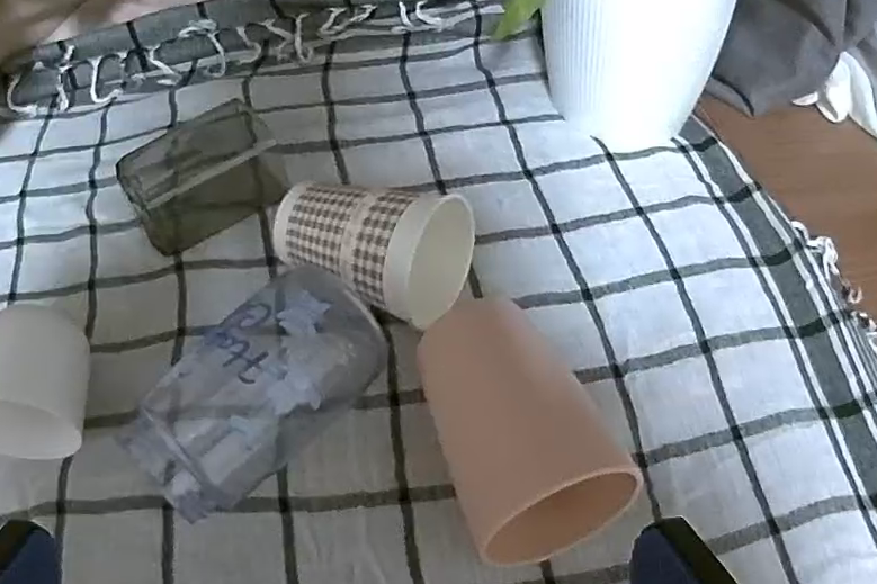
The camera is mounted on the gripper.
If the robot shifts sideways to the camera's right, does it go toward or away from the white cup at (29, 367)? away from
If this picture were rotated 180 degrees, would the white cup at (29, 367) end up to the left or right of the pink cup at (536, 468)? right
If you cropped rows off the bottom of the photo one at a time, which of the white cup at (29, 367) or the pink cup at (536, 468) would disappear first? the pink cup
